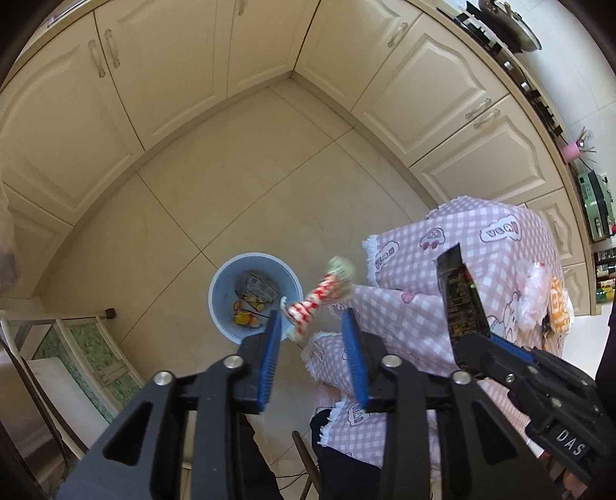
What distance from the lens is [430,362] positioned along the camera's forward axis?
29.8cm

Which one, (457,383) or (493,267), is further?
(493,267)

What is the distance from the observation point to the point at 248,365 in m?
0.08

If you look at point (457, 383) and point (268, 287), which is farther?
point (268, 287)

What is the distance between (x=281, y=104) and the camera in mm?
1002

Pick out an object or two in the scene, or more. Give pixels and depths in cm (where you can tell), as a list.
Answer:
- blue bin (255, 262): 65.2 cm
- pink checked tablecloth (462, 227): 35.7 cm
- red-and-white wrapper (322, 298)
- black wrapper (460, 296): 11.2 cm

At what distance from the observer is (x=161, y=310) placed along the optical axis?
0.71 m

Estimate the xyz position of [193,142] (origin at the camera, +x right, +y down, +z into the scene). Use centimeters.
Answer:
(-50.5, -49.3, 84.4)

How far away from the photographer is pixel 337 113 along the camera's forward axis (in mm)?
1075

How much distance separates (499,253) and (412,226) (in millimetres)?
236

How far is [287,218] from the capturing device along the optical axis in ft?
2.98

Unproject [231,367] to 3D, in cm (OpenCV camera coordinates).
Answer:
(-2.8, 3.9, 7.3)

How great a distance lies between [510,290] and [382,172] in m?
0.97

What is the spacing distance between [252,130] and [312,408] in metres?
1.21

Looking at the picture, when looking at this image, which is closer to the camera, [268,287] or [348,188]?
[268,287]

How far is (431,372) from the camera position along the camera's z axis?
31.8 cm

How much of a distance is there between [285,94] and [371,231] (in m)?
0.84

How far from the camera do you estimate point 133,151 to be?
0.64 metres
